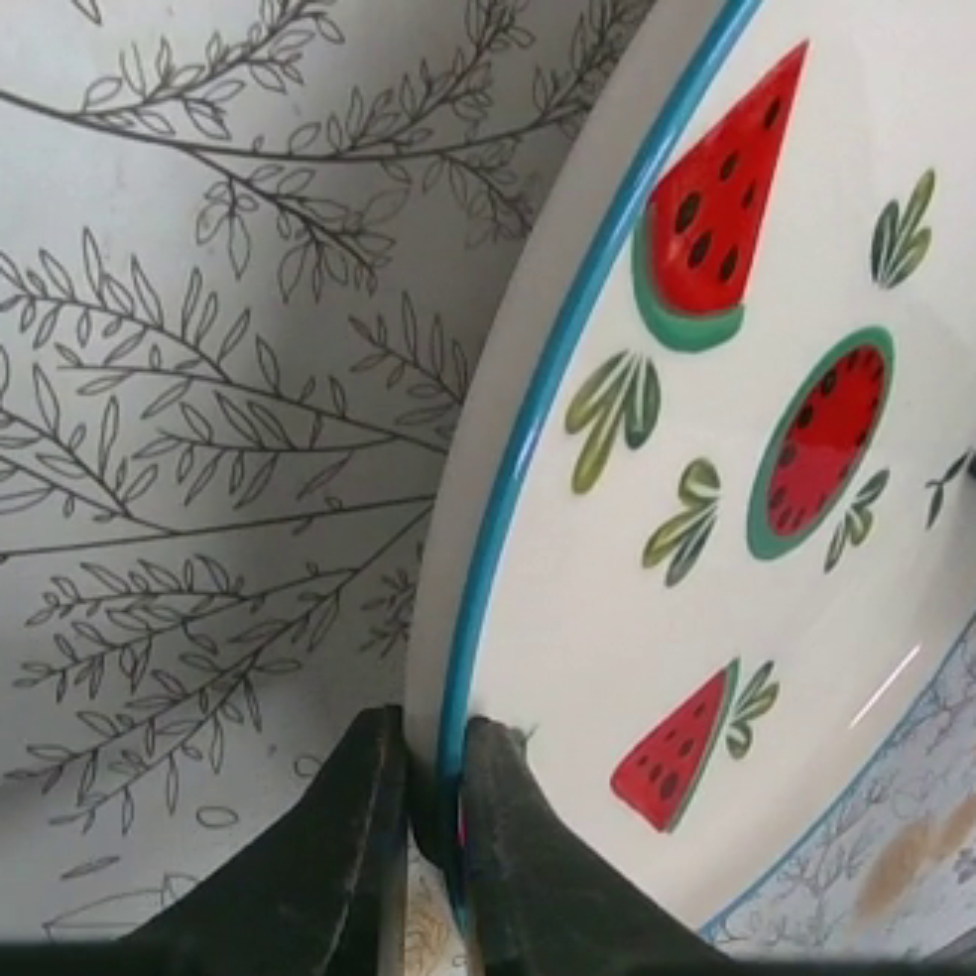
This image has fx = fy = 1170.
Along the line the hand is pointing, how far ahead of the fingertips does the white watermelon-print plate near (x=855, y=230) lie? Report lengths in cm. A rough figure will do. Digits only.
9

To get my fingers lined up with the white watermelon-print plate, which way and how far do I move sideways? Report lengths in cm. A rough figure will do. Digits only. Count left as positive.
-7

